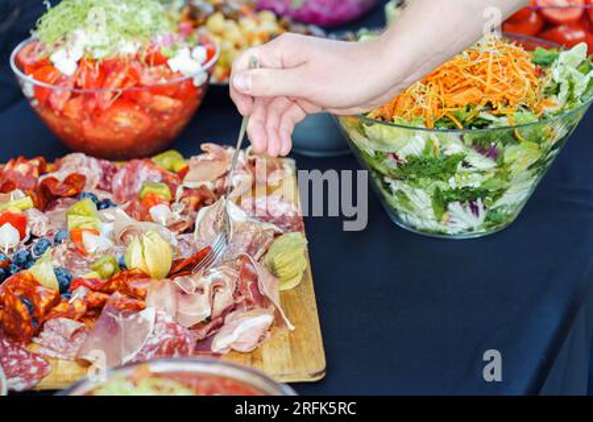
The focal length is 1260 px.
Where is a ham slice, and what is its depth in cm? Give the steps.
Location: (195, 296)
Edges: (146, 305), (235, 285)
Size in the image = sqrt((235 - 146)**2 + (305 - 285)**2) = 91 px
Physical size ~ 8.5 cm
Distance = focal length * physical size / size in the image = 1260 * 8.5 / 91 = 117.7 cm
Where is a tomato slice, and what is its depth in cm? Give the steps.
Location: (125, 118)
Edges: (99, 116), (150, 121)
Size in the image = sqrt((150 - 99)**2 + (121 - 116)**2) = 51 px
Physical size ~ 6.0 cm
Distance = focal length * physical size / size in the image = 1260 * 6.0 / 51 = 148.2 cm
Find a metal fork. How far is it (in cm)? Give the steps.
Location: (224, 234)
Edges: (206, 268), (256, 60)
Size in the image = sqrt((256 - 206)**2 + (268 - 60)**2) = 214 px
Physical size ~ 21.5 cm
Distance = focal length * physical size / size in the image = 1260 * 21.5 / 214 = 126.6 cm
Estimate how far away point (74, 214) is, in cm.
132.0
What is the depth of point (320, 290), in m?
1.274
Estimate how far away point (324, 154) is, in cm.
152.0
